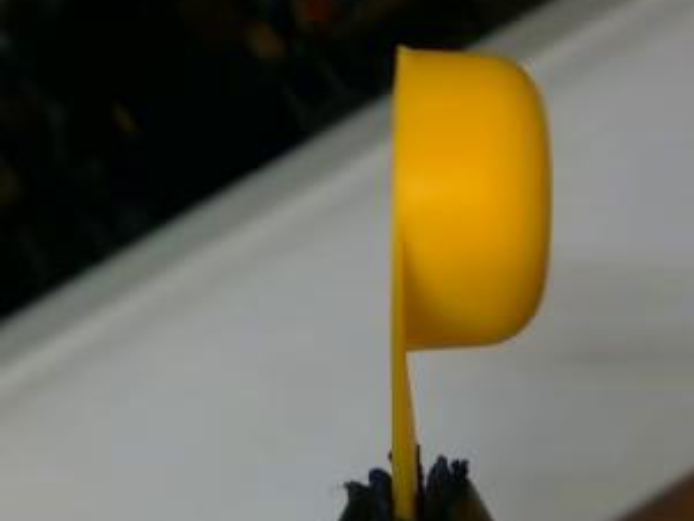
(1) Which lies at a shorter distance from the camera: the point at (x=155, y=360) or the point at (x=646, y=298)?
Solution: The point at (x=155, y=360).
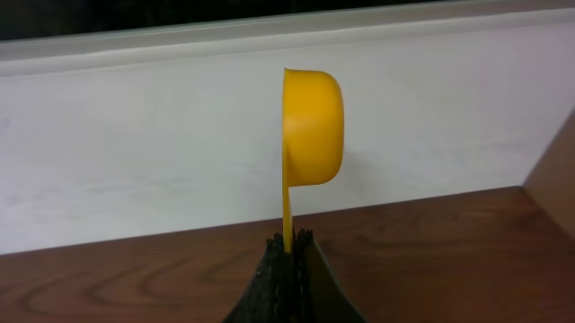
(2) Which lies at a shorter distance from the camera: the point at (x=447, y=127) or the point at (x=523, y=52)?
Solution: The point at (x=523, y=52).
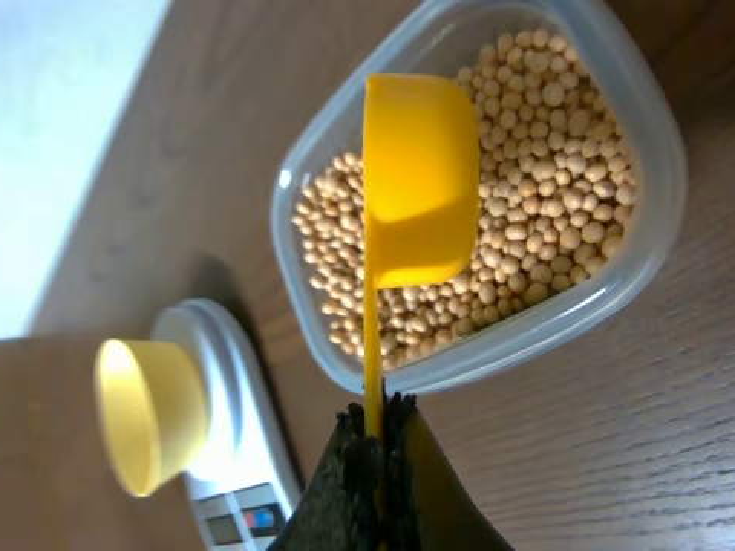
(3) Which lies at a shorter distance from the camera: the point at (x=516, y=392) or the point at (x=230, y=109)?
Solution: The point at (x=516, y=392).
